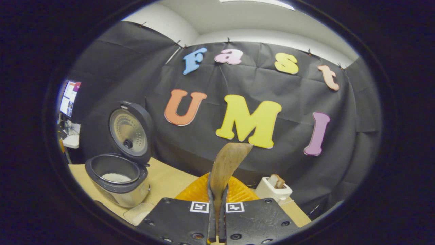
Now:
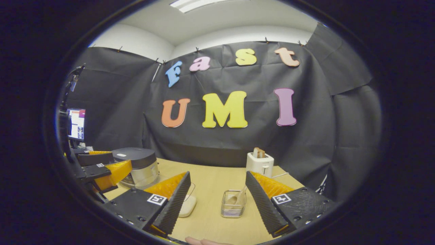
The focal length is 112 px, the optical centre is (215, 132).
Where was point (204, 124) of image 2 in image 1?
[218, 132]
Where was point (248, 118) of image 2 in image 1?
[275, 138]
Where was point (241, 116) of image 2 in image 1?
[268, 134]
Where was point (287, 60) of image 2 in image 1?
[329, 81]
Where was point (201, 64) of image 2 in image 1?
[230, 56]
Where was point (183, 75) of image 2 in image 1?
[204, 64]
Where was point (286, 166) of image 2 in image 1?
[295, 196]
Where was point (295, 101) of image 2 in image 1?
[327, 130]
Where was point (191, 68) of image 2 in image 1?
[216, 58]
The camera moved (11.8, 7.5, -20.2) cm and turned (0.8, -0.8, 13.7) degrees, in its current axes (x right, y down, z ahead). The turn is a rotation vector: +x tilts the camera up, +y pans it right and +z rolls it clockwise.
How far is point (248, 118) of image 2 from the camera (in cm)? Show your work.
Same point in image 1: (275, 138)
Lens distortion: too large to triangulate
Depth ≈ 78.1 cm
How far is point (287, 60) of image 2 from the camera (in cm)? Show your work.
Same point in image 1: (329, 81)
Lens distortion: too large to triangulate
Depth ≈ 62.2 cm
